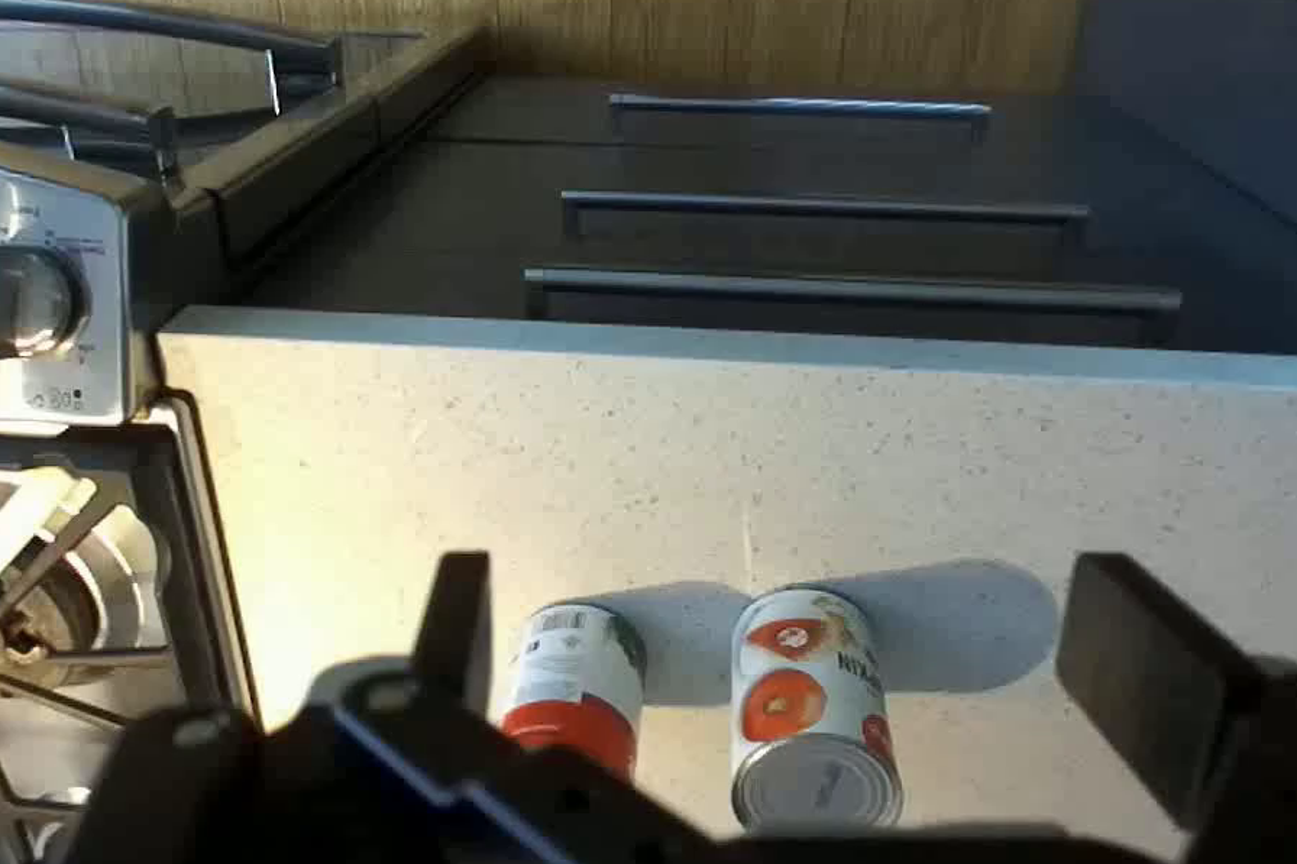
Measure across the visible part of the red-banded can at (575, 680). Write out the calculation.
Real size ~ 6.7 cm
Edge pixels: (516, 665), (644, 699)
Size in pixels = sqrt((644 - 516)**2 + (699 - 665)**2) = 132 px
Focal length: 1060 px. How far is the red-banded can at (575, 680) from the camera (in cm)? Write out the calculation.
Depth = focal length * real size / size in pixels = 1060 * 6.7 / 132 = 53.8 cm
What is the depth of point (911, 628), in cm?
54.8
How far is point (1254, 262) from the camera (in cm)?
64.4
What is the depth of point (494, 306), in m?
0.569
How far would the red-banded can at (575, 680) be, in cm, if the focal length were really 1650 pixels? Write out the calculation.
Depth = focal length * real size / size in pixels = 1650 * 6.7 / 132 = 83.8 cm
